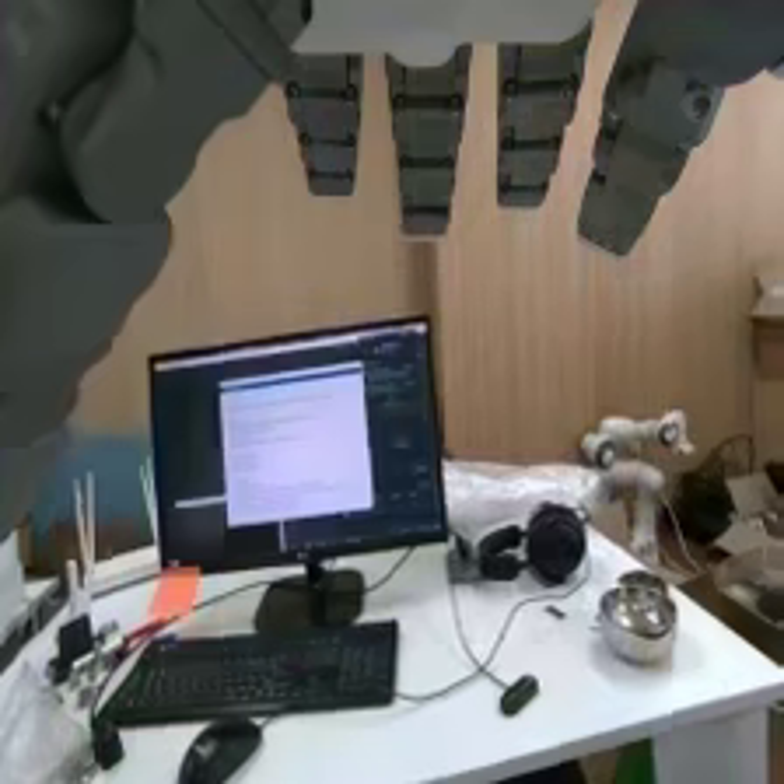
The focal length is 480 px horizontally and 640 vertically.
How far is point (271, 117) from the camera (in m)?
2.504
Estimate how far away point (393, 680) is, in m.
0.707
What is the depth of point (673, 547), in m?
2.694
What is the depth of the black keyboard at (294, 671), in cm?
76.3
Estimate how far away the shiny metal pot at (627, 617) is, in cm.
69.0
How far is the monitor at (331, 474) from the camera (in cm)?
91.4
